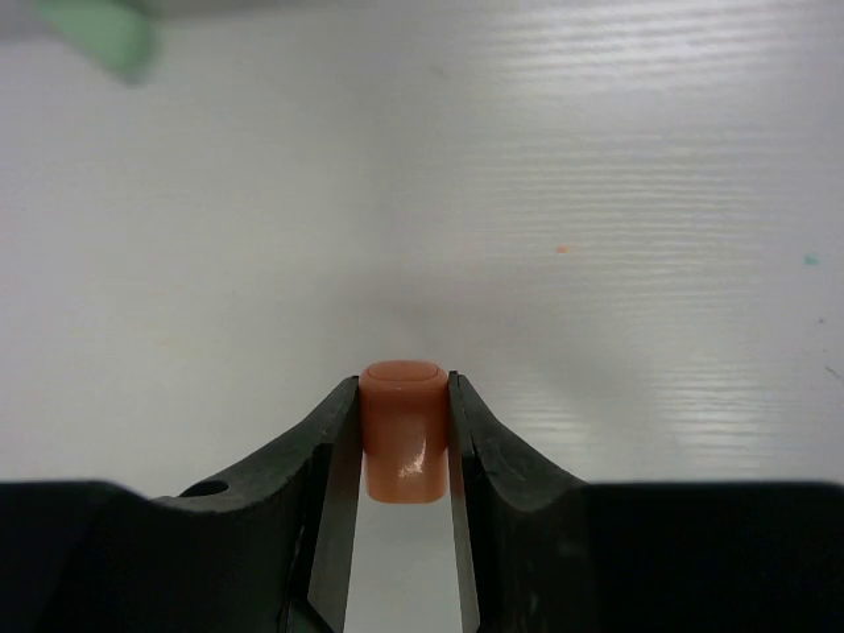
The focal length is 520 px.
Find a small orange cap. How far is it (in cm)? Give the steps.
Pixel: (402, 392)
Edge pixels: (403, 360), (403, 503)
Span in the image = 503 - 360 = 143 px
True span: about 3.9 cm
Distance = focal length * true span / span in the image = 520 * 3.9 / 143 = 14.2 cm
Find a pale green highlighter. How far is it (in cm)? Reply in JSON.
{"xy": [112, 32], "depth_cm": 18.5}
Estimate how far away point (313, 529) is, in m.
0.076
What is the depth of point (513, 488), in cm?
7.3
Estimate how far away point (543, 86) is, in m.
0.174
